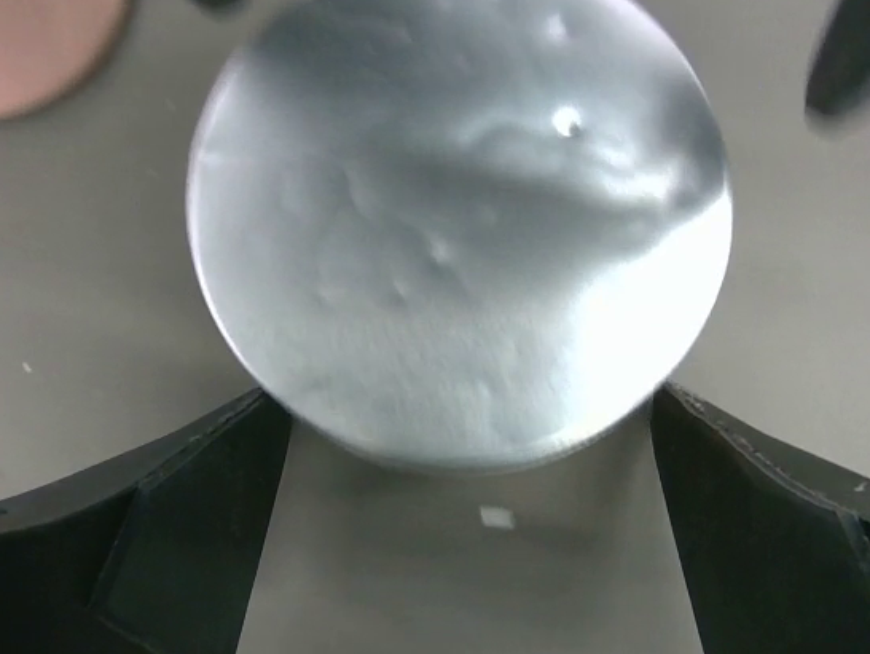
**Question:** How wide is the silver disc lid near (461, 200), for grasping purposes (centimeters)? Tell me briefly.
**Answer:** Measured across, the silver disc lid near (461, 200) comes to 8.2 cm.

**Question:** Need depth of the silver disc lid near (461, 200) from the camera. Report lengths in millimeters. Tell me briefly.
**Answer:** From the viewpoint of this photo, the silver disc lid near (461, 200) is 93 mm away.

